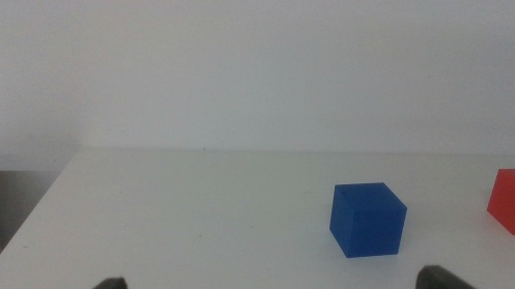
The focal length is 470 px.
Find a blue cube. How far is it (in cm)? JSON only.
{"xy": [369, 211], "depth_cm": 41.9}
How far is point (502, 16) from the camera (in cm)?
59.4
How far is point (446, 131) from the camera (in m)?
0.67
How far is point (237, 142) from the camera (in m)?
0.67
